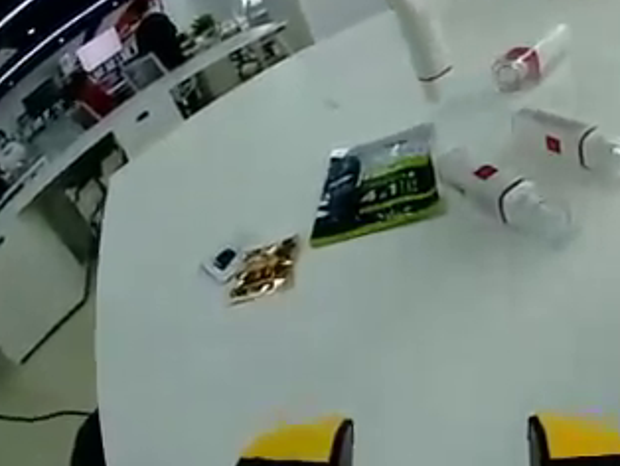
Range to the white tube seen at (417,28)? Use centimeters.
38.3
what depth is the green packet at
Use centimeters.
37.9
